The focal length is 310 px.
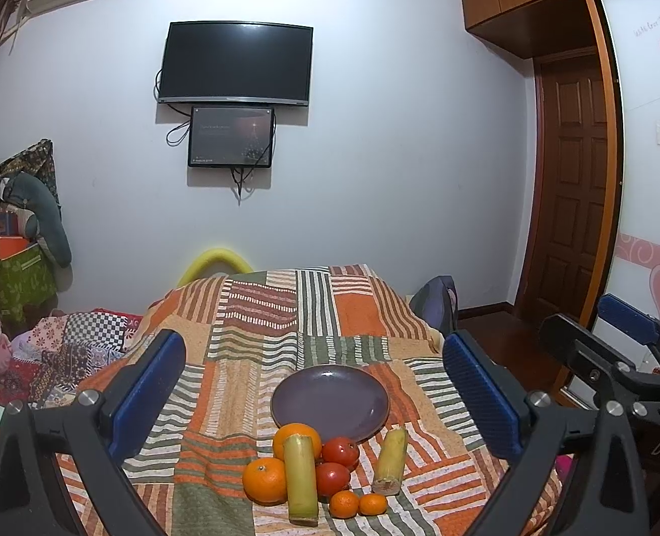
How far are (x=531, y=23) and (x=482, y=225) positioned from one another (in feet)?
4.714

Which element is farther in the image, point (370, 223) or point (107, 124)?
point (370, 223)

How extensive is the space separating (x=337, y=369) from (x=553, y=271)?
79.67 inches

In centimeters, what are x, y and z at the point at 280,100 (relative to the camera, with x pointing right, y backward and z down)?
(-22.9, -129.2, -78.5)

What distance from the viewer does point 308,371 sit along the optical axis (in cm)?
56.2

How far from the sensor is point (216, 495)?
0.926ft

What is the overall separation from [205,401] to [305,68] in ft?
4.737

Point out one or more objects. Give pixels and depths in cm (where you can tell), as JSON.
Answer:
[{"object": "yellow arch", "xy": [212, 264], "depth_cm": 147.3}, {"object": "empty purple plate", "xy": [330, 400], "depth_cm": 50.4}, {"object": "green bin", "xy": [6, 276]}, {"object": "striped patchwork cloth", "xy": [263, 321], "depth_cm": 71.2}]

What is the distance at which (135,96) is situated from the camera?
1126 millimetres

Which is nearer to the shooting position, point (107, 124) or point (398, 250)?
point (107, 124)

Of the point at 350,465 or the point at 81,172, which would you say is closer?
the point at 350,465

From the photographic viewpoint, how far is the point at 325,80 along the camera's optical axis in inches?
54.44

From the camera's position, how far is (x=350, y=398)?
20.03 inches

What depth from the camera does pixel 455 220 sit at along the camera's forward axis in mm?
1866

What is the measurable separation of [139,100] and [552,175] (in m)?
2.624

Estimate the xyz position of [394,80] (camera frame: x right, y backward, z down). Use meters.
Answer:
(0.377, -1.480, -1.036)

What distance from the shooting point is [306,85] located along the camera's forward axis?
1.305 meters

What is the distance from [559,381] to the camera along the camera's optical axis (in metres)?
1.141
